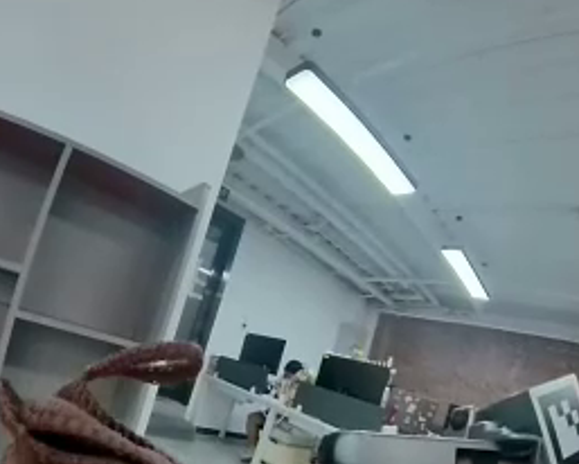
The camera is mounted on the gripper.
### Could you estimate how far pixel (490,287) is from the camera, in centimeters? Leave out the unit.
461.9

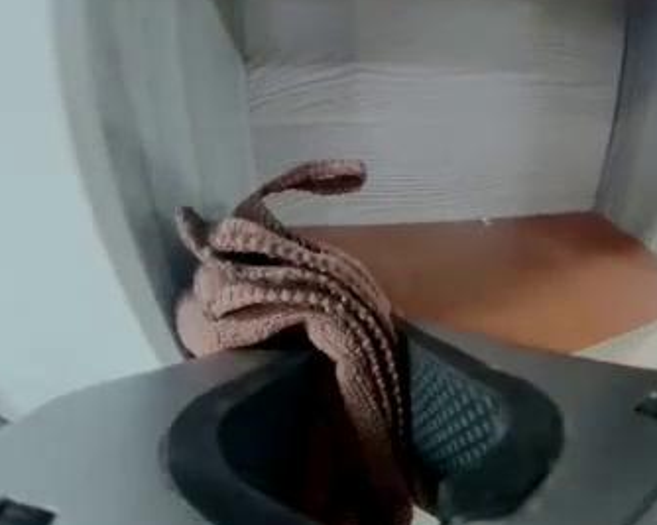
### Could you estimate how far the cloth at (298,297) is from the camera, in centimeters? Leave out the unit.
8.9

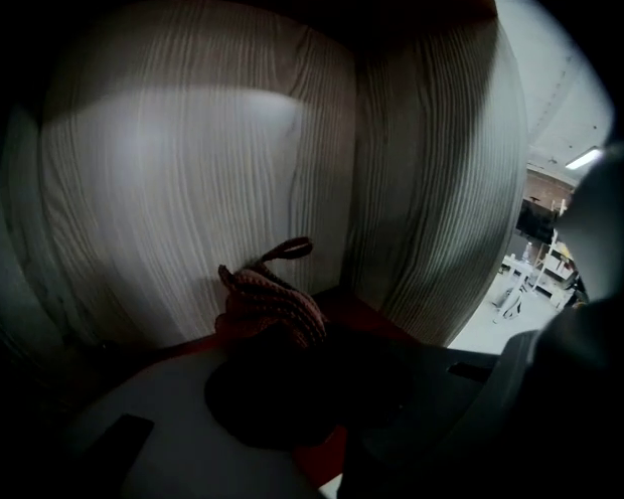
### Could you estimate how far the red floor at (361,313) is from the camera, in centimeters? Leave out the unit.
14.6

